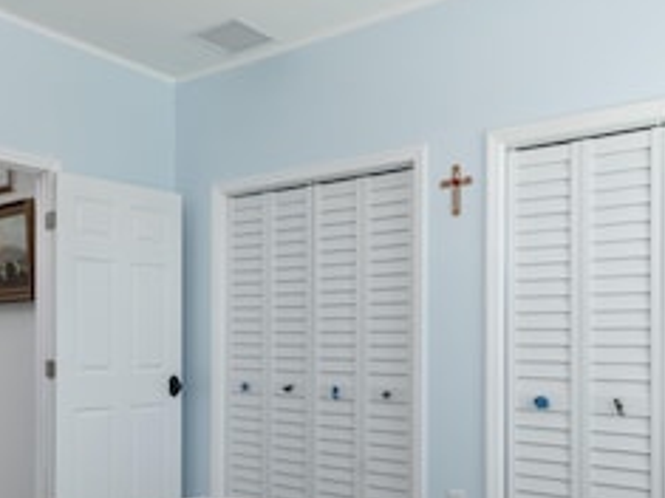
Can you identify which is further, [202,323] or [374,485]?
[202,323]

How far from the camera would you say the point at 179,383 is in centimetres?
407

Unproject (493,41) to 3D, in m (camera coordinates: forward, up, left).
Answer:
(3.45, 0.86, -0.68)

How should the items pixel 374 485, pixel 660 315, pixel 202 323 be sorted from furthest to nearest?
pixel 202 323 → pixel 374 485 → pixel 660 315

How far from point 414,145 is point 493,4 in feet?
2.17

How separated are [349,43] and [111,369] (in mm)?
2043

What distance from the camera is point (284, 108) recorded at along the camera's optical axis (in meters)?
4.01

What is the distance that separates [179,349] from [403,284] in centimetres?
141

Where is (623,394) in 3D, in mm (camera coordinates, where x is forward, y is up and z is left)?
(2951, -600, -1142)

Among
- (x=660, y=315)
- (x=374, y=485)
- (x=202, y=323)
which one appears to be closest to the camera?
(x=660, y=315)

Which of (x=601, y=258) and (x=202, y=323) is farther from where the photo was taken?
(x=202, y=323)

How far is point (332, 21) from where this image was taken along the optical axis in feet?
12.5

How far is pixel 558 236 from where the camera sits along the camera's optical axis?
3191mm

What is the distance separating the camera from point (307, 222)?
12.8ft

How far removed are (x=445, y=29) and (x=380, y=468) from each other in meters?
2.05

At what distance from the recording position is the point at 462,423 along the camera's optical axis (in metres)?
3.22

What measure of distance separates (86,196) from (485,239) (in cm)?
200

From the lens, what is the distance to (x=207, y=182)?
425cm

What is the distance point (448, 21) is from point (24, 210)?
2423mm

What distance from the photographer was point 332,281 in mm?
3774

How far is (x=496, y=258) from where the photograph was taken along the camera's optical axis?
326 centimetres

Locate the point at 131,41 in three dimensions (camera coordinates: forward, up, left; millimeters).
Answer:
(3938, 1047, 1067)

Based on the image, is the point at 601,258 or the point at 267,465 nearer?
the point at 601,258
